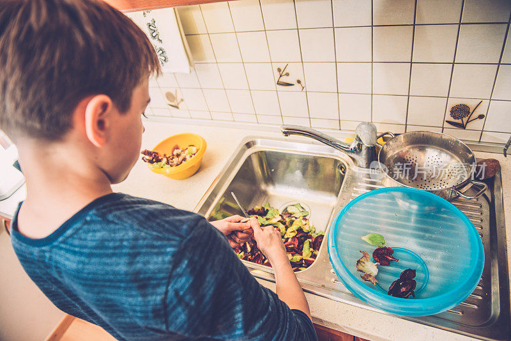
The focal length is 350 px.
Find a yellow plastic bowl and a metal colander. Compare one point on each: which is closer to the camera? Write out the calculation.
Yellow plastic bowl: at (185, 165), depth ≈ 104.8 cm
Metal colander: at (429, 163), depth ≈ 86.5 cm
Compare the depths: 86.5 < 104.8
Closer to the camera: metal colander
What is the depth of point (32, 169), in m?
0.49
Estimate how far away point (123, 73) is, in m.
0.50
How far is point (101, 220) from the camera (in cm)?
47.8
